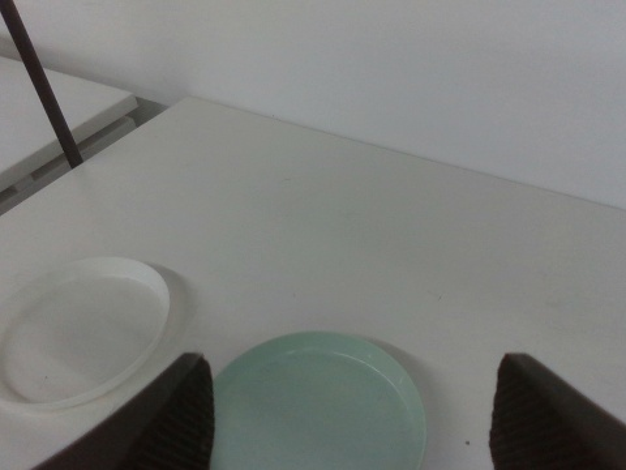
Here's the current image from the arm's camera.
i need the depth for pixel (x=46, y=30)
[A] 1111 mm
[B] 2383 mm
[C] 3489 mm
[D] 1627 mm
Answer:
A
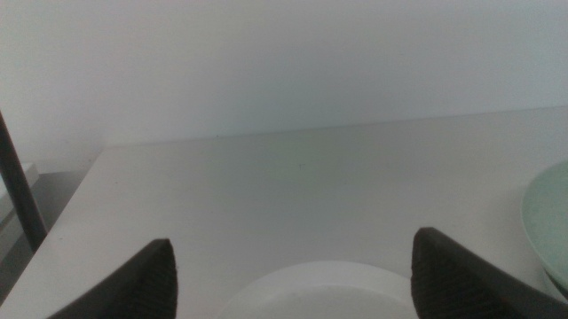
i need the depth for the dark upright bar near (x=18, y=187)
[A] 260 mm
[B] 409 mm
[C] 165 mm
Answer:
B
